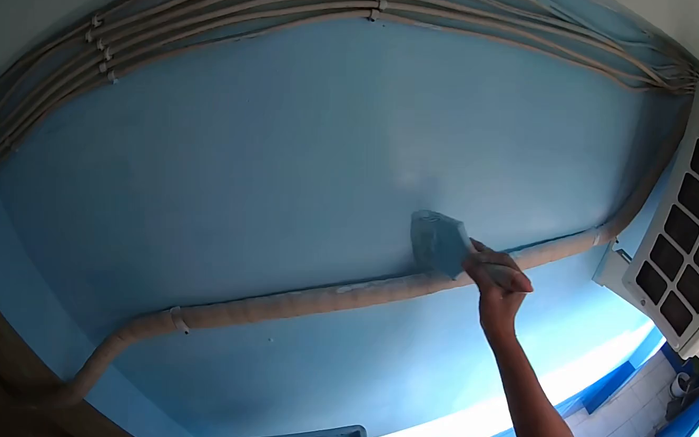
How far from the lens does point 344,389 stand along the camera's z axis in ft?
2.529

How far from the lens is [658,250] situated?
17.39 inches

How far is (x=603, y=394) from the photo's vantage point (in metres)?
1.912

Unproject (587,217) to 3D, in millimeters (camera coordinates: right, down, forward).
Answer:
(544, -24, 603)

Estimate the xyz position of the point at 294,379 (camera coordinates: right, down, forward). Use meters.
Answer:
(-0.142, 0.390, 0.717)

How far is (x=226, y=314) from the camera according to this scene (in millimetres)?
481

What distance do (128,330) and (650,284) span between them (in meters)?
1.035

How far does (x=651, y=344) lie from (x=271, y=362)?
2.730 m

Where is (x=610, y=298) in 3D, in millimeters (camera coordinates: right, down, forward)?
(997, 267, 916)

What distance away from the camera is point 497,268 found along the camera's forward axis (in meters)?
0.412

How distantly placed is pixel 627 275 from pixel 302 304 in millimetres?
710

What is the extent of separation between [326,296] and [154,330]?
31.5 centimetres

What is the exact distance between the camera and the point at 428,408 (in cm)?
89.4

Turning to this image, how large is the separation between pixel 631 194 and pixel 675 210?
18.1 centimetres

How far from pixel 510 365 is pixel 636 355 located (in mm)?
2534

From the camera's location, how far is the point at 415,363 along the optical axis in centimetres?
76.5

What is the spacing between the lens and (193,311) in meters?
0.478

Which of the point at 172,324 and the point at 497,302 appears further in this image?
the point at 172,324

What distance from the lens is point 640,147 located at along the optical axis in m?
0.511
